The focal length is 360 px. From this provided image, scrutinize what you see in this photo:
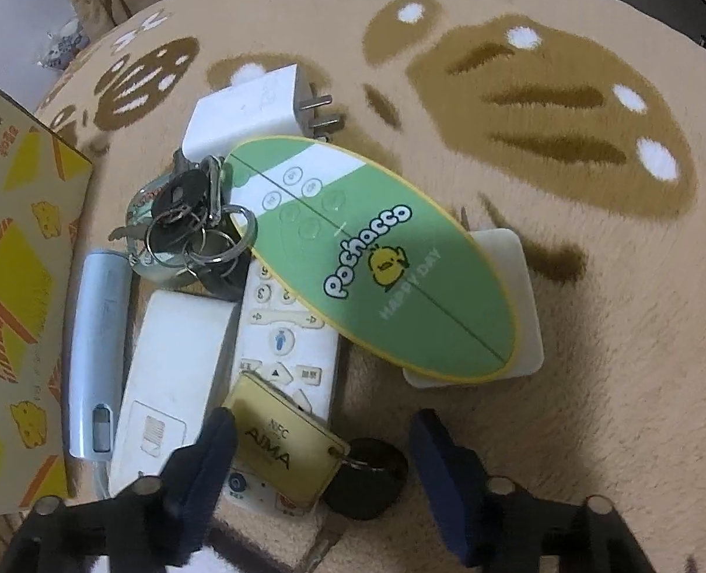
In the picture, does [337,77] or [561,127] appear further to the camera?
[337,77]

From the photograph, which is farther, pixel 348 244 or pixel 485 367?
pixel 348 244

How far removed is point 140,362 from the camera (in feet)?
0.46

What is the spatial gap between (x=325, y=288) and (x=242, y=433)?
5.9cm

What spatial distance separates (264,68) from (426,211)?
0.17 m

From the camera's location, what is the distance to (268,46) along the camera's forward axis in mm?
207

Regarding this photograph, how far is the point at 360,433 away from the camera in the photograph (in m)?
0.12

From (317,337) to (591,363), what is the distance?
0.10 metres

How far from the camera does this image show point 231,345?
0.452 feet

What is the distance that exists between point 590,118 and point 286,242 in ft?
0.54

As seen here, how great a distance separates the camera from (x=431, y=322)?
10.2cm

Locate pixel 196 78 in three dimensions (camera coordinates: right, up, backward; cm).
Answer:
(-10.8, 15.4, -21.1)

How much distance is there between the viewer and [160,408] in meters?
0.13

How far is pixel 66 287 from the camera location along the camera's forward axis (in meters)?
0.18

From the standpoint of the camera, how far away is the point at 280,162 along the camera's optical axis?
0.14 m

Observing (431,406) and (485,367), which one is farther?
(431,406)

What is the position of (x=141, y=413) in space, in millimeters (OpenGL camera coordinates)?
(-92, -54, -130)
